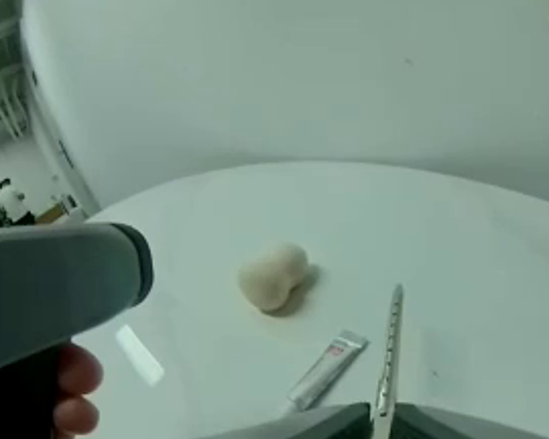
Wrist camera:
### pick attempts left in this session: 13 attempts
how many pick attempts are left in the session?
13 attempts

### please estimate depth for the small makeup tube seen at 328,370
Approximately 6.8 inches.

### Less than 20 inches from the camera: is that where the spot at 354,222 is? (Y/N)
Y

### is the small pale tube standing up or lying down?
It's lying down on the white surface.

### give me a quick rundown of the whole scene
A white surface with a curved edge holds a beige rounded lump and a small pale tube. A dark grey device with fingertips below it comes in from the left, and a slim pointed piece sticks up from the bottom. The background is mostly a plain pale wall, with some clutter at the far left.

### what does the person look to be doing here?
Someone seems to be using a hand-held gripper to approach or handle small items on a white table.

